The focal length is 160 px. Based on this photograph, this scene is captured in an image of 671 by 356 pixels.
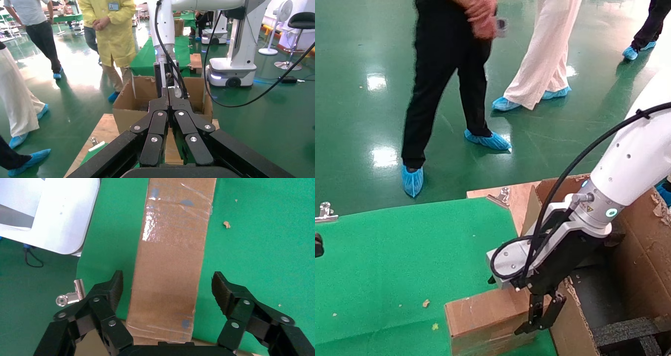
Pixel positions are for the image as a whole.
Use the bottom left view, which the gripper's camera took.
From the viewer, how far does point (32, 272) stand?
103.7 cm

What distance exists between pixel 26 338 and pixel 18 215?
0.809 meters

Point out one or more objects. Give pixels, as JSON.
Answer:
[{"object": "cardboard box", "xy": [171, 263]}]

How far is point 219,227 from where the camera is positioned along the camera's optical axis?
0.340 m

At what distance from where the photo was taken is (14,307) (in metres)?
1.053

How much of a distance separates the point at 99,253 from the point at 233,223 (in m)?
0.300

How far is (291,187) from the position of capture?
32.4cm

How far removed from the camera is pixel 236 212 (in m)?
0.336

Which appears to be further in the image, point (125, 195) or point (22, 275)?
point (22, 275)

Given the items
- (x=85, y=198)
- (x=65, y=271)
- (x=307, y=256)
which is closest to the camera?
(x=307, y=256)

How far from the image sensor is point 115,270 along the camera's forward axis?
369mm

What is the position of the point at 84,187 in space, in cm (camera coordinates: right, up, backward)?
(-33.9, 37.4, -74.0)

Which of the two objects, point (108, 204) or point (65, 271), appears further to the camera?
point (65, 271)

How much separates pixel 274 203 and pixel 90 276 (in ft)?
1.394

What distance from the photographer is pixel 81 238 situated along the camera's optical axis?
0.739m

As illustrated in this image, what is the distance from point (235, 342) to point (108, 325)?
0.063 meters

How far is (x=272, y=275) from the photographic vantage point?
32.8 centimetres

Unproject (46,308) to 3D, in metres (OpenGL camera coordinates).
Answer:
(-0.730, -0.254, -1.040)
